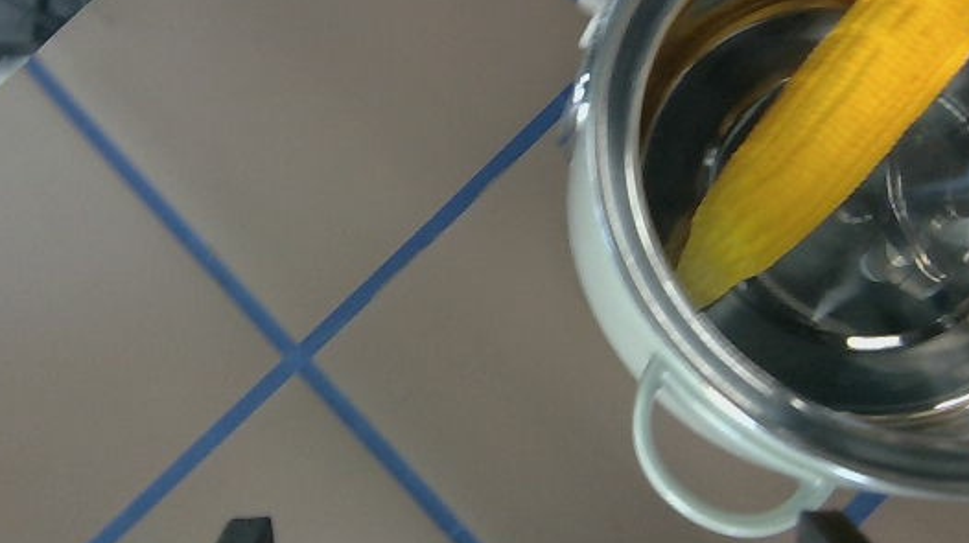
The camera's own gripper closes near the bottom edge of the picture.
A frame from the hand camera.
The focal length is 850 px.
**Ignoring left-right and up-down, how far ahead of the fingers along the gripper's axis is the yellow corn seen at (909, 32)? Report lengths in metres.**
0.19

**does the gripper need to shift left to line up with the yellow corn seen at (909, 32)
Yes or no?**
No

